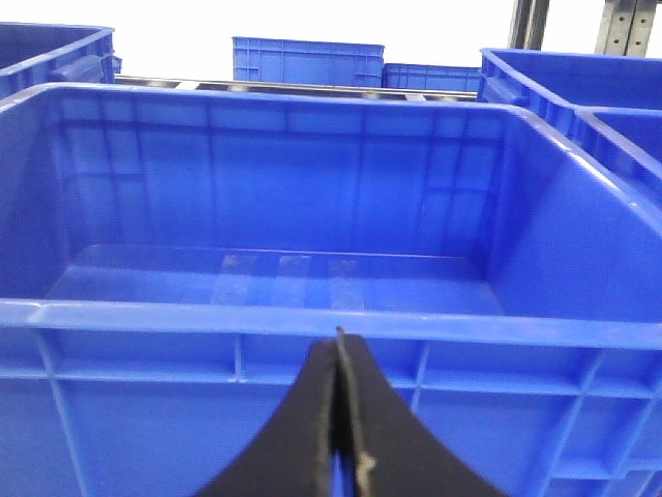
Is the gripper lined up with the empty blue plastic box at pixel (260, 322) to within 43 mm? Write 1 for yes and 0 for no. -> 1
